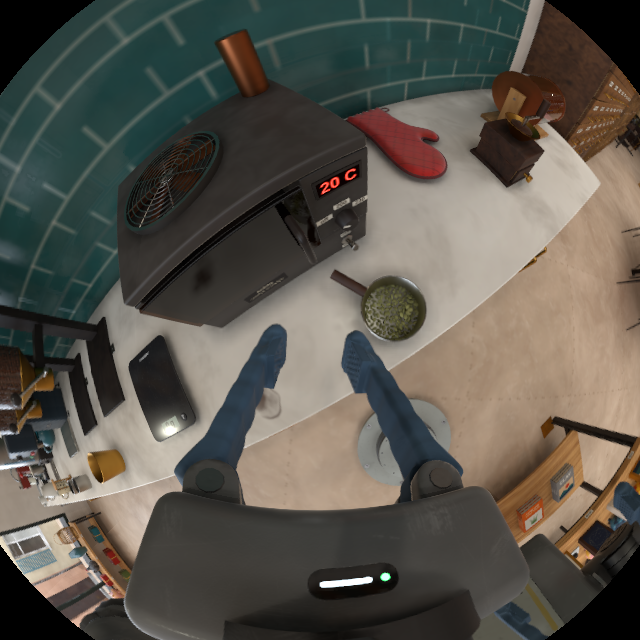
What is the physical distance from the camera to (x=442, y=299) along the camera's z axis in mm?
386

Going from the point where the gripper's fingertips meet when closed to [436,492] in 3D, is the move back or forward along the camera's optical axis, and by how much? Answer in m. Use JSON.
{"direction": "back", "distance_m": 0.120}

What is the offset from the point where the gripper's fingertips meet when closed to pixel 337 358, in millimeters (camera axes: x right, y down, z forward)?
(34, 45, 226)

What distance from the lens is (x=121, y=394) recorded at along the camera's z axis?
468 mm

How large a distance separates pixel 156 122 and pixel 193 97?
0.09m

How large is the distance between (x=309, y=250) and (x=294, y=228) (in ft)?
0.11

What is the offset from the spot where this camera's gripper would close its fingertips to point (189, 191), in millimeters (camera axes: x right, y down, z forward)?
(-139, -162, 28)

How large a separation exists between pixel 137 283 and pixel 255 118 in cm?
26.0

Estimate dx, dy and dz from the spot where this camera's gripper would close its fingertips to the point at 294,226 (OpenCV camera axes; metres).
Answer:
(-0.024, -0.123, 0.067)

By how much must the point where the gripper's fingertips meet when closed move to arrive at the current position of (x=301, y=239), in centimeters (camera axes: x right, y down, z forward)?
(-1.6, -10.8, 6.8)

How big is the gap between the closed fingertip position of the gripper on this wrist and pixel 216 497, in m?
0.13

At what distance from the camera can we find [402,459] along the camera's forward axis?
8.8 centimetres

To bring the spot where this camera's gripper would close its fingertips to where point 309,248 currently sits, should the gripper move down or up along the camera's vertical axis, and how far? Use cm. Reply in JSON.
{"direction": "up", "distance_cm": 10.3}

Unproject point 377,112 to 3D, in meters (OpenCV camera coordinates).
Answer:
(0.155, -0.559, 0.448)

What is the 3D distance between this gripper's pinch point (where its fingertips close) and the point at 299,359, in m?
0.24

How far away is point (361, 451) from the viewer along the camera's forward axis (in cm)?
114.5

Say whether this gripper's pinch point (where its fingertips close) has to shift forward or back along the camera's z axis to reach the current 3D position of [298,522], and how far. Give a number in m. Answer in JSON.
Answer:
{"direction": "back", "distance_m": 0.135}

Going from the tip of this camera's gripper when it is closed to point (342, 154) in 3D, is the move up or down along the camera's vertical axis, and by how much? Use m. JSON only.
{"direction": "up", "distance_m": 0.197}

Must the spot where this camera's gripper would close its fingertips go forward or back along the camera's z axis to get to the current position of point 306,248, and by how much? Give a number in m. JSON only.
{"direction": "forward", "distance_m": 0.084}

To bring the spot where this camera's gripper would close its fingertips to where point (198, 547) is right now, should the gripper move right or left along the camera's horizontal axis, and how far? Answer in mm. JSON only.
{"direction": "left", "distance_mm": 22}
